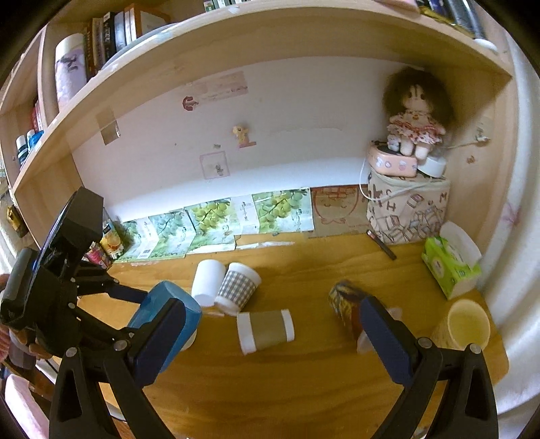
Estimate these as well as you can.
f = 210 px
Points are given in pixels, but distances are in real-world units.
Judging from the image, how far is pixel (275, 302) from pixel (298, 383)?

166 millimetres.

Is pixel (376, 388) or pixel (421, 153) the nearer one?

Pixel (376, 388).

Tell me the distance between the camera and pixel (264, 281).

439 millimetres.

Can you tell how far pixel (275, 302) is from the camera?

390 millimetres.

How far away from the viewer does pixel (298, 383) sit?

258 millimetres.

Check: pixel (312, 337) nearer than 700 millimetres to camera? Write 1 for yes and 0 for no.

1

